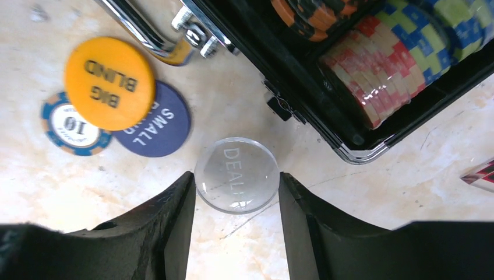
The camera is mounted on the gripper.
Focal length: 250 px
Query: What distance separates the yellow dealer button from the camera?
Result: 13.1 centimetres
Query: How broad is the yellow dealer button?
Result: 4.9 centimetres
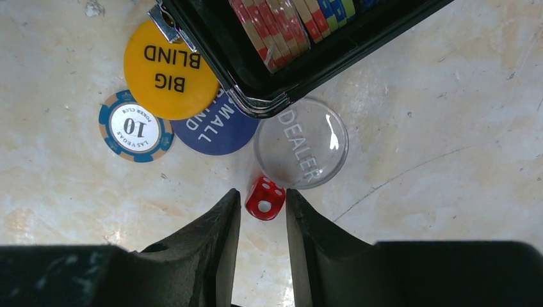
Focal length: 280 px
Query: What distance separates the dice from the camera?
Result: 14.7 centimetres
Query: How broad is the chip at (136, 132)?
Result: 4.0 centimetres
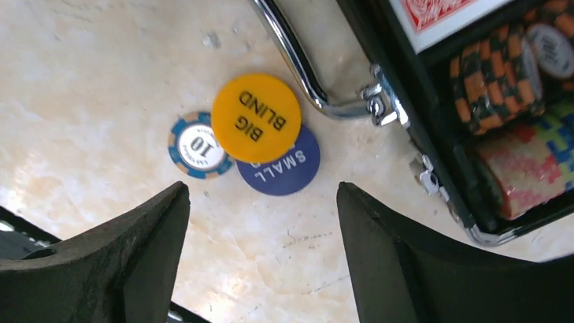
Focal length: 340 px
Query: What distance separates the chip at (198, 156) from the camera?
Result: 19.8 centimetres
